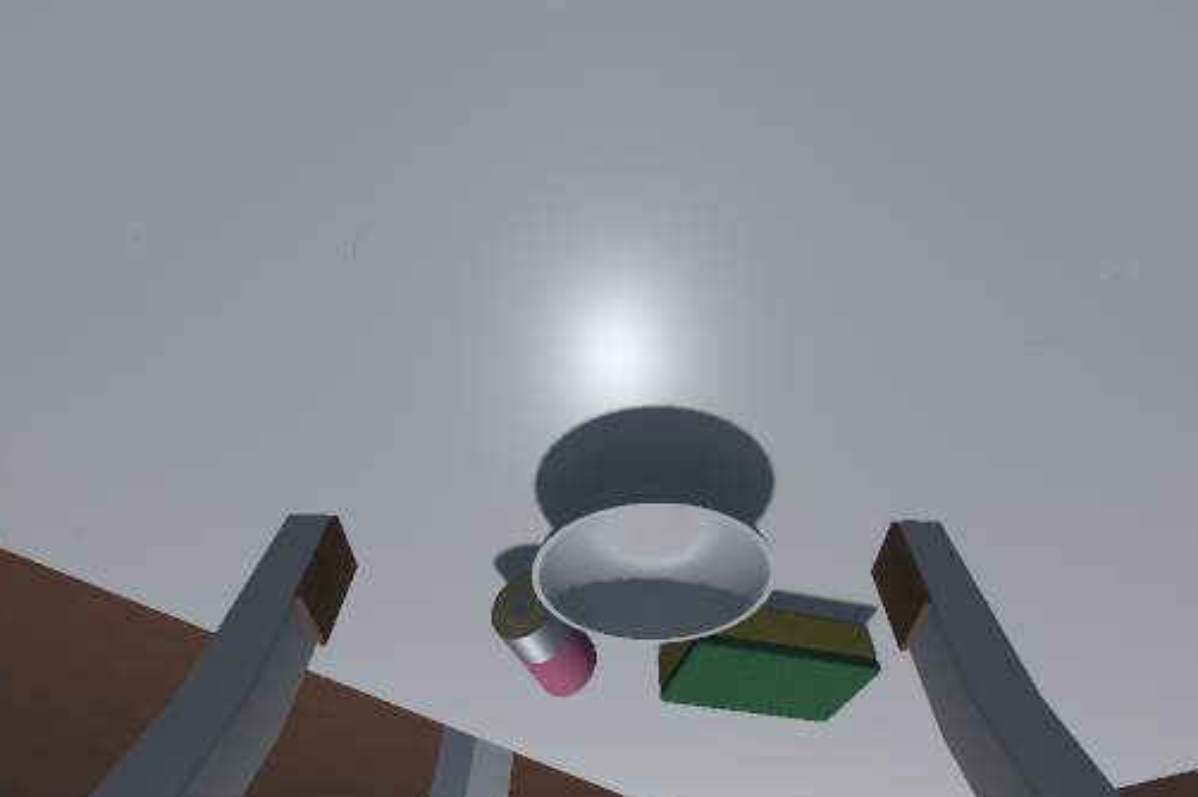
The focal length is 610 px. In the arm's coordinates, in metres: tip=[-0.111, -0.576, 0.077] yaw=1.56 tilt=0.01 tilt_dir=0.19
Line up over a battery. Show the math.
Battery: at (542, 638)
Where the gripper would land: (618, 264)
Offset right in the picture ~ -0.033 m
Offset up in the picture ~ -0.182 m
Picture right, in the arm's axes = (cos(yaw), sin(yaw)) = (cos(1.56), sin(1.56)) = (0.011, 1.000)
Picture up, in the arm's axes = (-sin(yaw), cos(yaw)) = (-1.000, 0.011)
Move = offset right * picture right + offset up * picture up = -0.033 * (0.011, 1.000) + (-0.182) * (-1.000, 0.011) = (0.182, -0.035) m
Target = tip + move = (-0.111, -0.576) + (0.182, -0.035) = (0.071, -0.611) m
Length of the move = sqrt(0.182**2 + (-0.035)**2) = 0.185 m
Lined up to begin with (within 0.02 m)? 0.185 >= 0.02, so no
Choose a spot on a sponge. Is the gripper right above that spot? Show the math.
Sponge: at (772, 666)
Where the gripper would land: (618, 264)
Offset right in the picture ~ 0.080 m
Offset up in the picture ~ -0.221 m
Picture right, in the arm's axes = (cos(yaw), sin(yaw)) = (cos(1.56), sin(1.56)) = (0.011, 1.000)
Picture up, in the arm's axes = (-sin(yaw), cos(yaw)) = (-1.000, 0.011)
Move = offset right * picture right + offset up * picture up = 0.080 * (0.011, 1.000) + (-0.221) * (-1.000, 0.011) = (0.222, 0.078) m
Target = tip + move = (-0.111, -0.576) + (0.222, 0.078) = (0.111, -0.498) m
Length of the move = sqrt(0.222**2 + 0.078**2) = 0.235 m
Lined up (within 0.02 m)? 0.235 >= 0.02, so no
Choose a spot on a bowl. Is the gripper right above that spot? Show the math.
Bowl: at (655, 564)
Where the gripper would land: (618, 264)
Offset right in the picture ~ 0.020 m
Offset up in the picture ~ -0.165 m
Picture right, in the arm's axes = (cos(yaw), sin(yaw)) = (cos(1.56), sin(1.56)) = (0.011, 1.000)
Picture up, in the arm's axes = (-sin(yaw), cos(yaw)) = (-1.000, 0.011)
Move = offset right * picture right + offset up * picture up = 0.020 * (0.011, 1.000) + (-0.165) * (-1.000, 0.011) = (0.165, 0.018) m
Target = tip + move = (-0.111, -0.576) + (0.165, 0.018) = (0.054, -0.558) m
Length of the move = sqrt(0.165**2 + 0.018**2) = 0.166 m
Lined up (within 0.02 m)? 0.166 >= 0.02, so no
